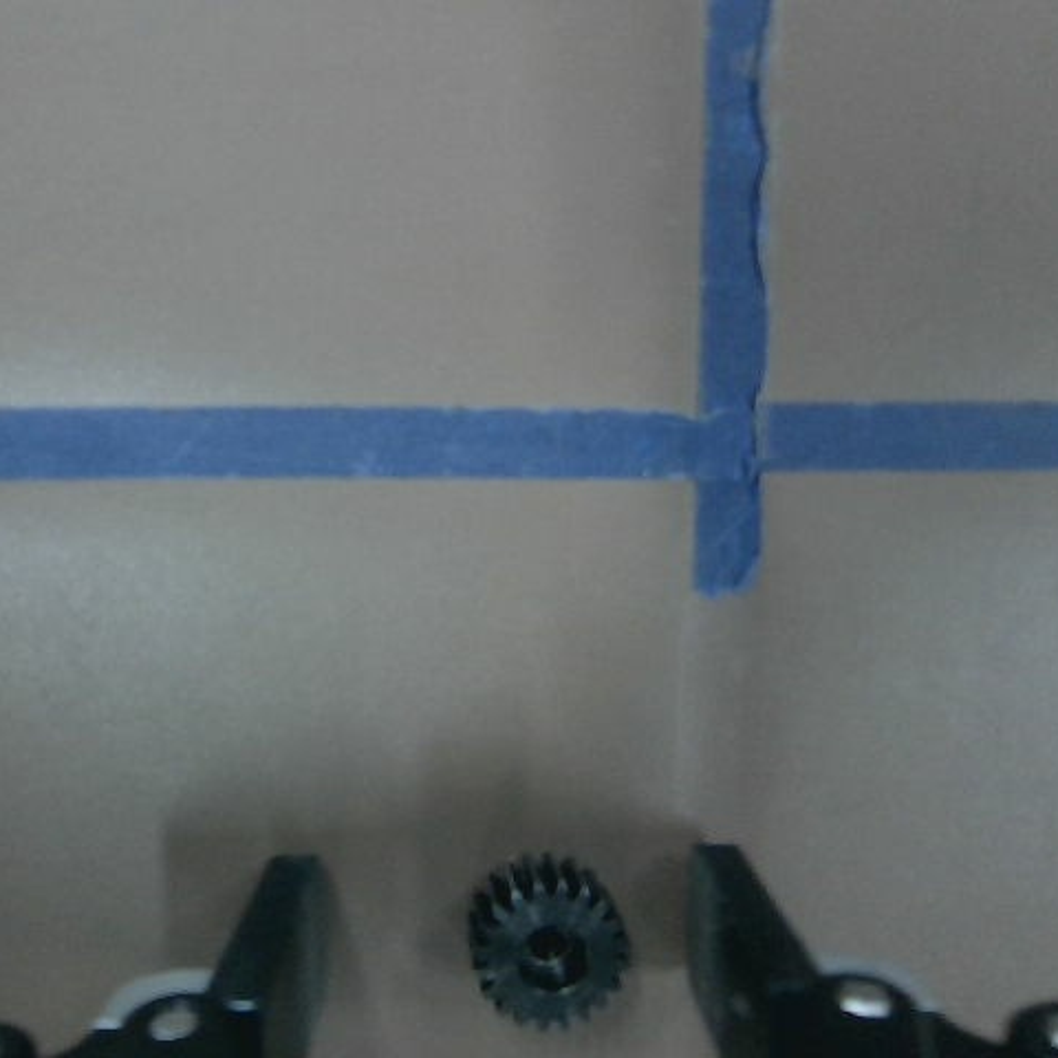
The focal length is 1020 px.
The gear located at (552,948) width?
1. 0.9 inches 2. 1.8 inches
1.
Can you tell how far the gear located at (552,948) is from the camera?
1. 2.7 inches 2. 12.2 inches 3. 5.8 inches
3.
